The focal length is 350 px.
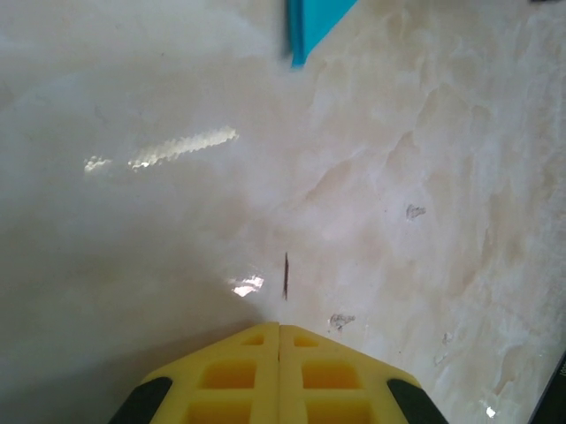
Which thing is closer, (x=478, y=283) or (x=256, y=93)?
(x=256, y=93)

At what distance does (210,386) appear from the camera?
0.071 metres

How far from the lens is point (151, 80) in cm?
7.1

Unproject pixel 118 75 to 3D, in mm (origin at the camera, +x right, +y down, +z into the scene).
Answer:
(-31, -27, 67)

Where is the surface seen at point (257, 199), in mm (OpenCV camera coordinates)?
(-5, -4, 90)

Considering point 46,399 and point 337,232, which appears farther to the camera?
point 337,232

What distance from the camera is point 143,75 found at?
7.0 centimetres

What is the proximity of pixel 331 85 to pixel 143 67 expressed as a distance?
0.179 feet

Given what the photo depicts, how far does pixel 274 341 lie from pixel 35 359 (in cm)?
4.7

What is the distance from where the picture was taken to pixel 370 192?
118mm

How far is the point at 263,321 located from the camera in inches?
3.75

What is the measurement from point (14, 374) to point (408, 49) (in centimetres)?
14.4

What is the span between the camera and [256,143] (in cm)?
8.9

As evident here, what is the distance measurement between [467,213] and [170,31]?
152 millimetres

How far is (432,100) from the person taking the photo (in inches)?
5.42

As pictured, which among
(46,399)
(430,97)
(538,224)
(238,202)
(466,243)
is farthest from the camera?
(538,224)

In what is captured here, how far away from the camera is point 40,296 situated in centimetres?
6.3
